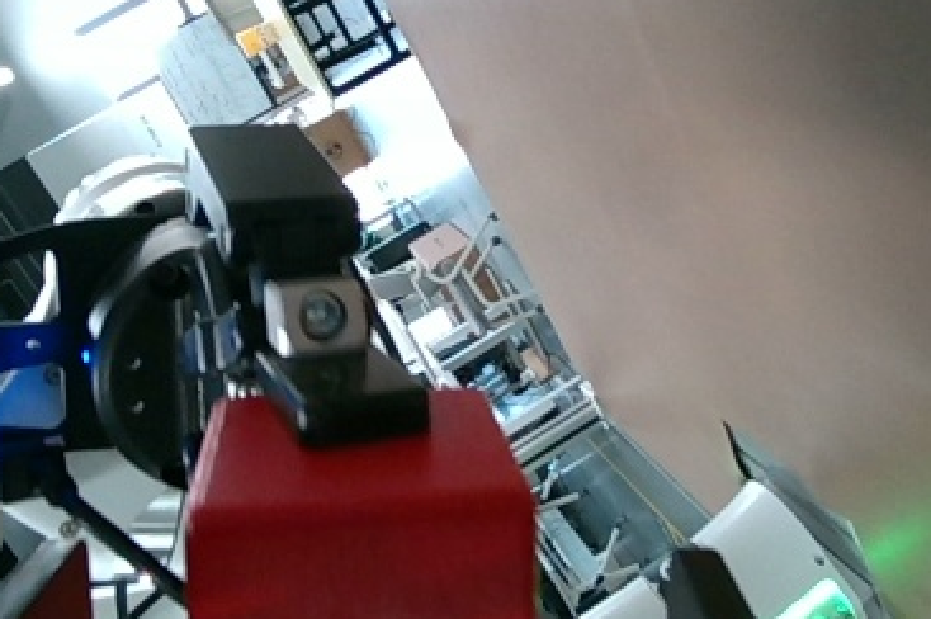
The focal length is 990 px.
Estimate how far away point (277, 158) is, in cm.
29.0
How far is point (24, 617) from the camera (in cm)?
12.9
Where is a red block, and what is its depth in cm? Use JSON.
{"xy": [361, 574], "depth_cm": 19.6}
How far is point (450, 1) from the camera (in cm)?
101.3
